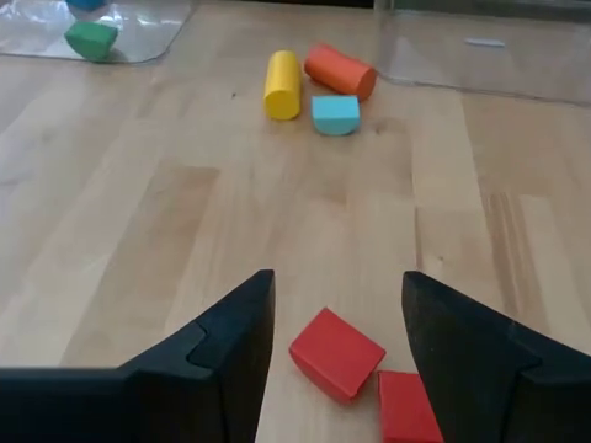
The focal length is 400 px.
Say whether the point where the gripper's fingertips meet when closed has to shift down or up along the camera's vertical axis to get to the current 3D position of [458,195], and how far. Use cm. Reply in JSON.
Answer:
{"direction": "up", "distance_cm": 3.9}

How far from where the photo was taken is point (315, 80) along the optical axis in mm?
358

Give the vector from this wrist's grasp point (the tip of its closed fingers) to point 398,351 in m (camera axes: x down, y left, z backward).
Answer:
(0.048, -0.042, -0.099)

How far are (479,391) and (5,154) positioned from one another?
14.10 inches

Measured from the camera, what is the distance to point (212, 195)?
0.279 meters

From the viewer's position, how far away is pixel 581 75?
370mm

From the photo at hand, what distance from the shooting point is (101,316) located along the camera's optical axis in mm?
221

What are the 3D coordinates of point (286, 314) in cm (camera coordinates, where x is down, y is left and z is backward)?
(5.2, 0.5, -22.2)

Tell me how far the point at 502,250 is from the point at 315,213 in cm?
12.1

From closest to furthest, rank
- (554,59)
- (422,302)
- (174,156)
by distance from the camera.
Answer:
(422,302) < (174,156) < (554,59)

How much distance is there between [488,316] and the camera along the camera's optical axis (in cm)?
7.6

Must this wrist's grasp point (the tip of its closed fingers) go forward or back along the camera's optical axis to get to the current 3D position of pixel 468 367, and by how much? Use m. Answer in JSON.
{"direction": "back", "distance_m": 0.038}

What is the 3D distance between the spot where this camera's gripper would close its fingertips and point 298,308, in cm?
11.9

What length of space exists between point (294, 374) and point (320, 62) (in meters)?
0.260

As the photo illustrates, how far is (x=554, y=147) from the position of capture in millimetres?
309

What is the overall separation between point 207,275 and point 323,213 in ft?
0.281

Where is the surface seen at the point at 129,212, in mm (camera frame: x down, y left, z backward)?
(-6, 111, -269)

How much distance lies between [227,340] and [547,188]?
289 millimetres

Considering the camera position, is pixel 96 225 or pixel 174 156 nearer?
pixel 96 225

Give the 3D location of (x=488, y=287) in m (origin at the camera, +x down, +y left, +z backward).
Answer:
(0.039, -0.113, -0.231)

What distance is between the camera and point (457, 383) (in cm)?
7.6

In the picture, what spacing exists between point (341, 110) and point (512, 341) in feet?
0.875

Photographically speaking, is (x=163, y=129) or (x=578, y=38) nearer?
(x=163, y=129)

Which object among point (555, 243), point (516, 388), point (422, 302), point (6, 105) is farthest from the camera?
point (6, 105)

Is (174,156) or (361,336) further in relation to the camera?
(174,156)

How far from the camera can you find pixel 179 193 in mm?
280

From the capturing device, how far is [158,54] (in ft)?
1.301
